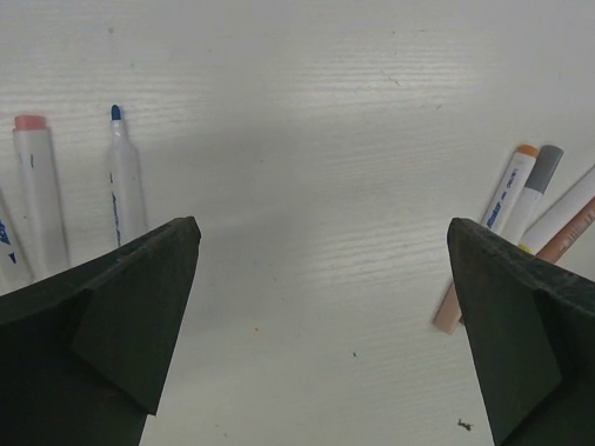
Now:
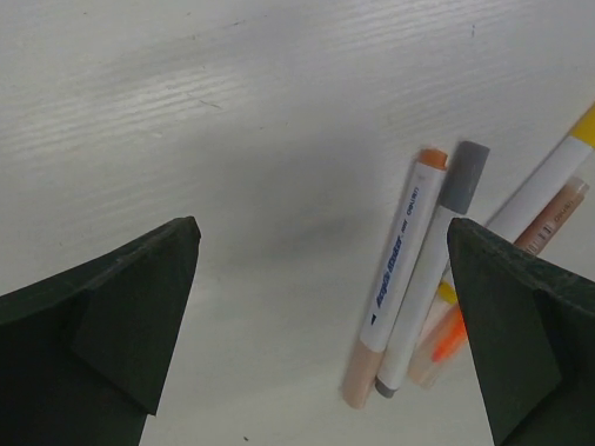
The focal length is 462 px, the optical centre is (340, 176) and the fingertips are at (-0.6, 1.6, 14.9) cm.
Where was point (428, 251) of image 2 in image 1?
[515, 217]
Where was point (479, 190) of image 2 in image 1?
[552, 179]
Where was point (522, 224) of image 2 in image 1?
[575, 209]
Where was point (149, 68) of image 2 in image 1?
[360, 46]
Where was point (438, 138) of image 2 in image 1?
[532, 138]
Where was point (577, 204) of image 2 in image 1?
out of view
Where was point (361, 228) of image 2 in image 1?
[471, 192]
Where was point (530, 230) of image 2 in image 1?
[580, 215]
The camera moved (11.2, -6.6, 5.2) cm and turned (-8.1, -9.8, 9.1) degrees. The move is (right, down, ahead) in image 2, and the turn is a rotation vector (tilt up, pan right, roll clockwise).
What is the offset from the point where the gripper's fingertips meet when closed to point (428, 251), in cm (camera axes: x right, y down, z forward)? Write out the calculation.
In image 1: (515, 217)
Lens distortion: small
With the camera's turn undone = (515, 217) rotated by (8.1, 9.8, -9.1) degrees = (612, 115)
Parallax in x = 612 - 428 = 184 px
Pixels from centre = 612 - 340 = 272 px
Depth = (focal length * move right - pixels from centre * move ahead) / parallax = (462 * 11.2 - 272 * 5.2) / 184 = (5174.4 - 1414.4) / 184 = 3760 / 184 = 20.4 cm
Right of the camera = (x - centre x) * depth / focal length = (428 - 340) * 20.4 / 462 = 3.9 cm
Down from the camera = (y - centre y) * depth / focal length = (251 - 176) * 20.4 / 462 = 3.3 cm
From the fingertips = (right, down, depth) - fingertips = (3.9, 3.3, 20.4) - (-0.6, 1.6, 14.9) = (4.5, 1.7, 5.5) cm
Would closing now pinch that exact spot? no
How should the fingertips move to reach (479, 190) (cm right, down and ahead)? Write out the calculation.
In image 1: (552, 179)
Lens distortion: small
With the camera's turn undone = (552, 179) rotated by (8.1, 9.8, -9.1) degrees = (653, 66)
Parallax in x = 653 - 479 = 174 px
Pixels from centre = 653 - 340 = 313 px
Depth = (focal length * move right - pixels from centre * move ahead) / parallax = (462 * 11.2 - 313 * 5.2) / 174 = (5174.4 - 1627.6) / 174 = 3546.8 / 174 = 20.4 cm
Right of the camera = (x - centre x) * depth / focal length = (479 - 340) * 20.4 / 462 = 6.1 cm
Down from the camera = (y - centre y) * depth / focal length = (190 - 176) * 20.4 / 462 = 0.6 cm
From the fingertips = (right, down, depth) - fingertips = (6.1, 0.6, 20.4) - (-0.6, 1.6, 14.9) = (6.7, -1.0, 5.5) cm
Would closing now pinch that exact spot? no
